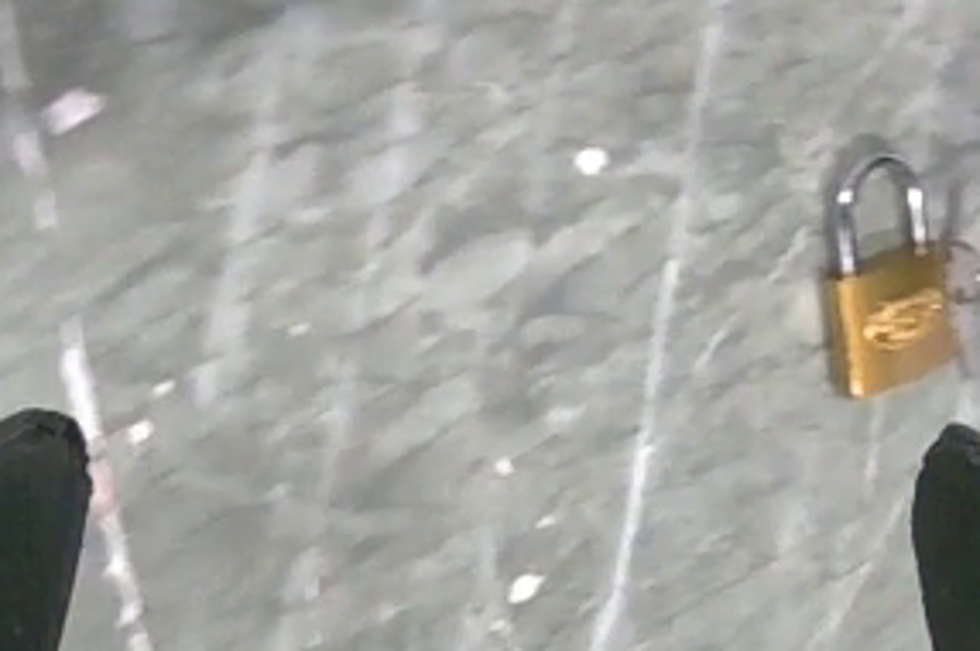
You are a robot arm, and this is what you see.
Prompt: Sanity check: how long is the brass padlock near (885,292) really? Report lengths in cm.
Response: 5.9

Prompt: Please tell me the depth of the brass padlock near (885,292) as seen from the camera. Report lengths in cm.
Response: 36.6

